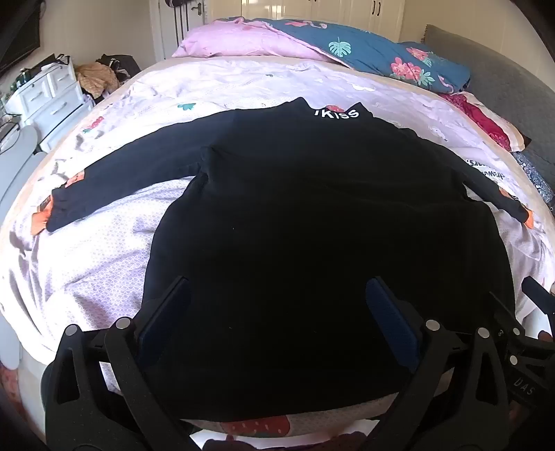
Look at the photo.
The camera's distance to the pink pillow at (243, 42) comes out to 33.0 inches.
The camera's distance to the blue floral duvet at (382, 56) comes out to 29.0 inches.
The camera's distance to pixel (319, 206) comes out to 8.1 inches.
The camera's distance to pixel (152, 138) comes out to 11.1 inches.
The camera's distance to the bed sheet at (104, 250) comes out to 6.7 inches.
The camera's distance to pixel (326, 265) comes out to 6.7 inches.
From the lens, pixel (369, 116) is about 14.5 inches away.
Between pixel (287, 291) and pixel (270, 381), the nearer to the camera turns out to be pixel (270, 381).
